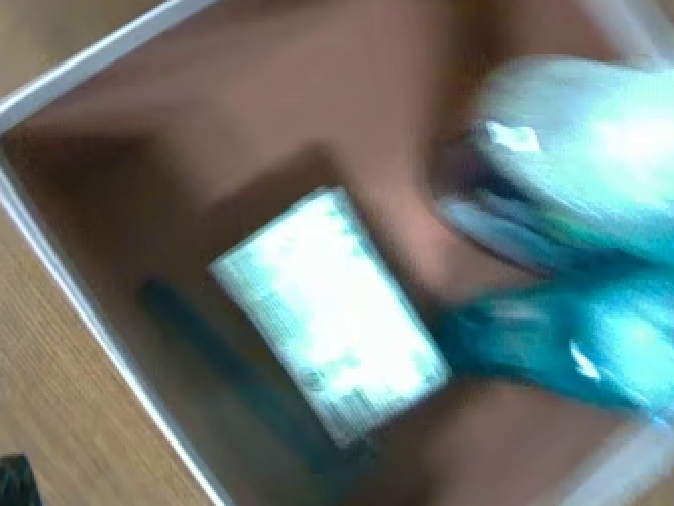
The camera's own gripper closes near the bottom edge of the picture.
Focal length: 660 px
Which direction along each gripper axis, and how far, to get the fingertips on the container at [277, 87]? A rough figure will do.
left by 4 cm; up by 2 cm; forward by 22 cm
